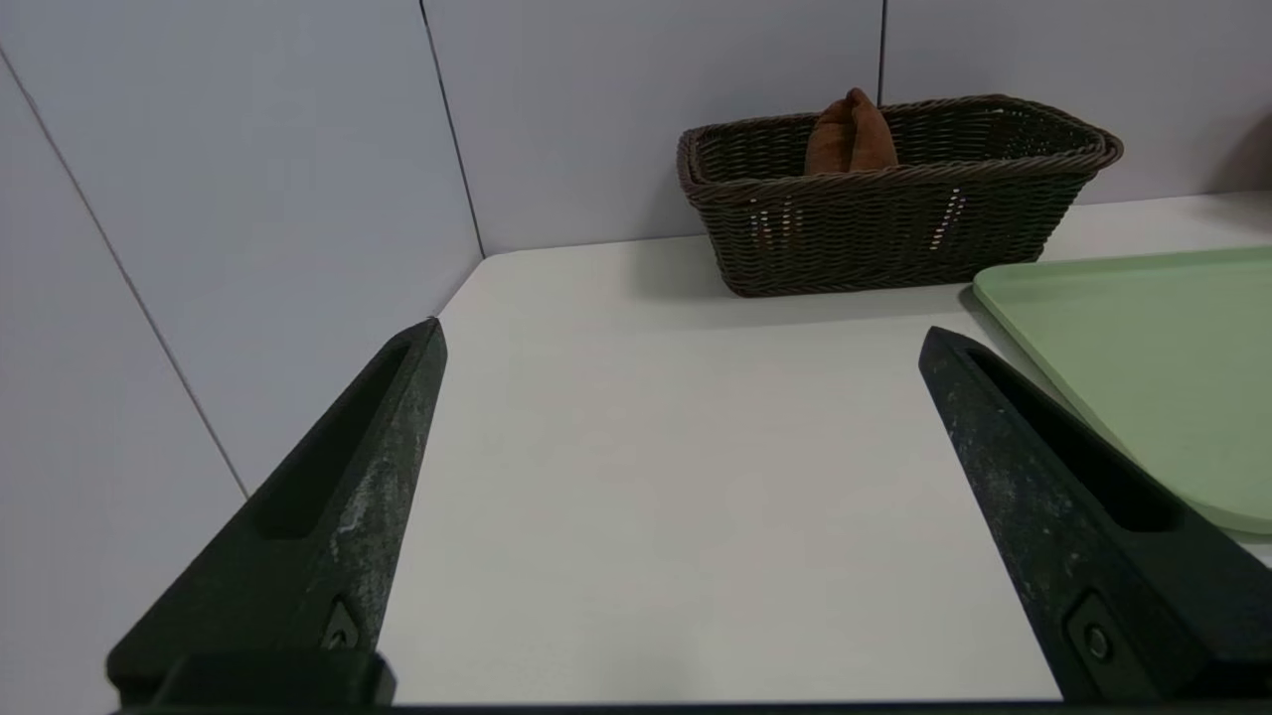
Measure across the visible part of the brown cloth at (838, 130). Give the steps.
Real size: about 6.1 cm
Edges: (812, 132), (887, 127)
Size in the image = sqrt((887 - 812)^2 + (132 - 127)^2) = 75 px
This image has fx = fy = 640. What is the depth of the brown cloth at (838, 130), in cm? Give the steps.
Depth = focal length * real size / size in the image = 640 * 6.1 / 75 = 52.1 cm
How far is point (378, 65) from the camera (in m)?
0.496
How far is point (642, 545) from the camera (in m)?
0.297
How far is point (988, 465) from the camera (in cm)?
10.0
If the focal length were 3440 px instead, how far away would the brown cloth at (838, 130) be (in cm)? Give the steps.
Depth = focal length * real size / size in the image = 3440 * 6.1 / 75 = 279.8 cm
